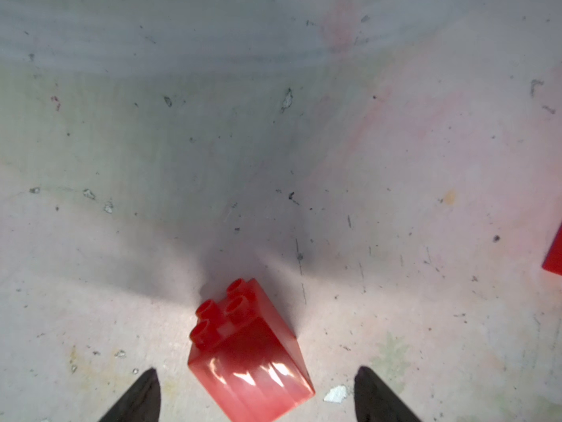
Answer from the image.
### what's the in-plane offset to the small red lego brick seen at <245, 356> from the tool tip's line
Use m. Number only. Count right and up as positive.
(-0.004, +0.005)

